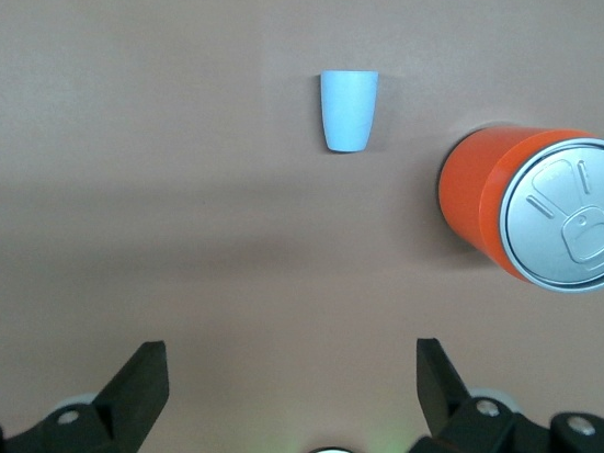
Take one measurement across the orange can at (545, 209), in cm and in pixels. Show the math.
Physical size ~ 16.5 cm
Edge pixels: (522, 278), (572, 130)
Apparent size = sqrt((572 - 522)**2 + (278 - 130)**2) = 156 px
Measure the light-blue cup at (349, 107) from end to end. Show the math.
Physical size ~ 10.5 cm
Edge pixels: (349, 71), (349, 151)
Apparent size = 151 - 71 = 80 px
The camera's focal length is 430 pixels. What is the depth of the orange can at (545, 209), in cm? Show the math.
Distance from the camera = focal length * physical size / apparent size = 430 * 16.5 / 156 = 45.5 cm
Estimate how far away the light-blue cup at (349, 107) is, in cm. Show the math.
Distance from the camera = focal length * physical size / apparent size = 430 * 10.5 / 80 = 56.4 cm
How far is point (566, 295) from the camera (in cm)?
66.6
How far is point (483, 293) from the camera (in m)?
0.666
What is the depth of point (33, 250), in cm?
65.3
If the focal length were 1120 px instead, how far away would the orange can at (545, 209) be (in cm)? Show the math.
Distance from the camera = focal length * physical size / apparent size = 1120 * 16.5 / 156 = 118.5 cm
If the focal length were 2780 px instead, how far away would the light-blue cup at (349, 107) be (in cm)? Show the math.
Distance from the camera = focal length * physical size / apparent size = 2780 * 10.5 / 80 = 364.9 cm
